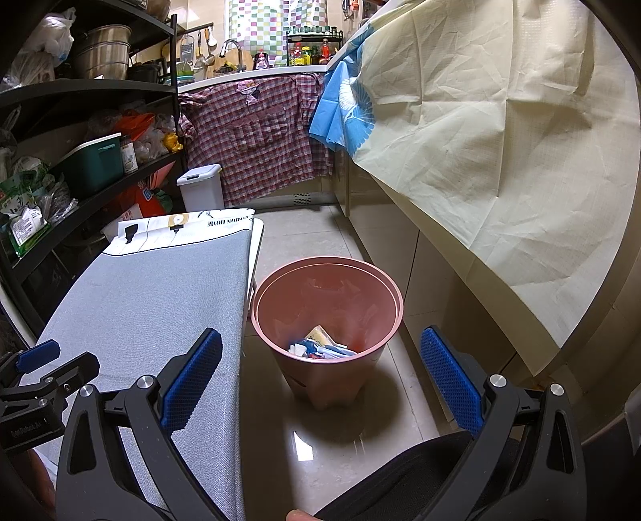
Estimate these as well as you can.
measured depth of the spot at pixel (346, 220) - 1282 millimetres.
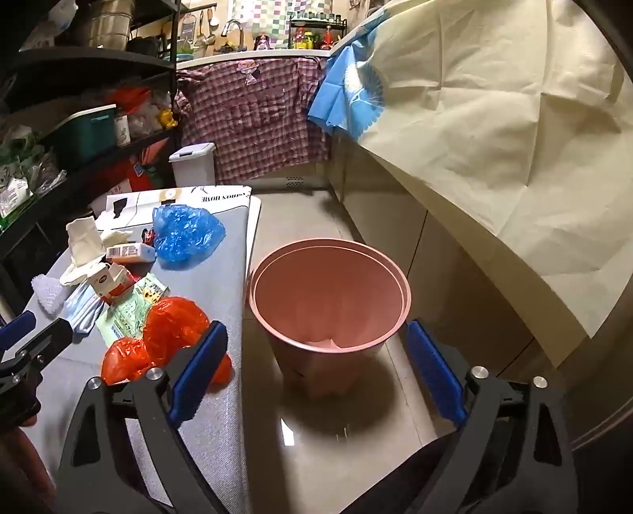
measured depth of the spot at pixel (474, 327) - 294 millimetres.
